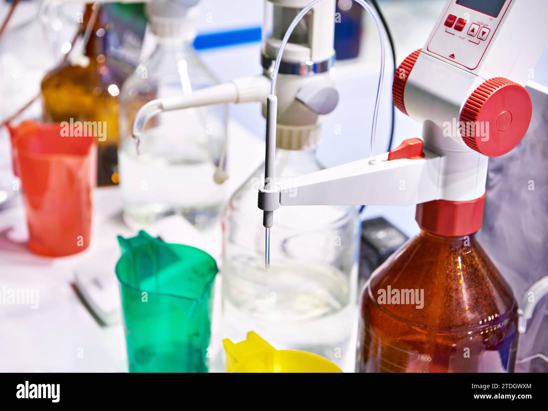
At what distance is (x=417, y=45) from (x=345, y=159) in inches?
19.9

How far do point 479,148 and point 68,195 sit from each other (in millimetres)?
470

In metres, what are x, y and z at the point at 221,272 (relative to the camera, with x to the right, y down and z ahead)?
(-0.05, 0.06, 0.65)

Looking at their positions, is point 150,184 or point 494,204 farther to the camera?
point 150,184

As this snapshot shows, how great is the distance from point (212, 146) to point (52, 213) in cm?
23

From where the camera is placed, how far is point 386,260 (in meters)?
0.53

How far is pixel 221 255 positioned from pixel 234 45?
27.2 inches

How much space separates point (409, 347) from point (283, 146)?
0.19m

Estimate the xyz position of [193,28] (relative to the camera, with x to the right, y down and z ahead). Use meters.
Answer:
(-0.09, -0.20, 0.77)

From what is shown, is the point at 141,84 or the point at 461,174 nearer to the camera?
the point at 461,174

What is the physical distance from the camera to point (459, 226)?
1.55 ft

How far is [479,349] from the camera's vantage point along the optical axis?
1.58 ft

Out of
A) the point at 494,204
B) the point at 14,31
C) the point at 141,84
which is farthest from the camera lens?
the point at 14,31

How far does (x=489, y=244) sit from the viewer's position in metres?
0.60

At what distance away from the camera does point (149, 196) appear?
836 millimetres

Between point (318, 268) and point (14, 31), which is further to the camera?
point (14, 31)

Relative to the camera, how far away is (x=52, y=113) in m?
0.90

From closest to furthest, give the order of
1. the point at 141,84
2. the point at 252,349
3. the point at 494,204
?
the point at 252,349, the point at 494,204, the point at 141,84

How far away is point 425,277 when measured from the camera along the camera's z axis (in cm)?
49

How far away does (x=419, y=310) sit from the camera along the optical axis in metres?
0.48

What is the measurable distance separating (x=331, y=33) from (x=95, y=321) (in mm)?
357

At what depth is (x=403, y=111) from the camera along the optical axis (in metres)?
0.47

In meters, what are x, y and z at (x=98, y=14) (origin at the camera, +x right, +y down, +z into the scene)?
(-0.22, -0.24, 0.88)
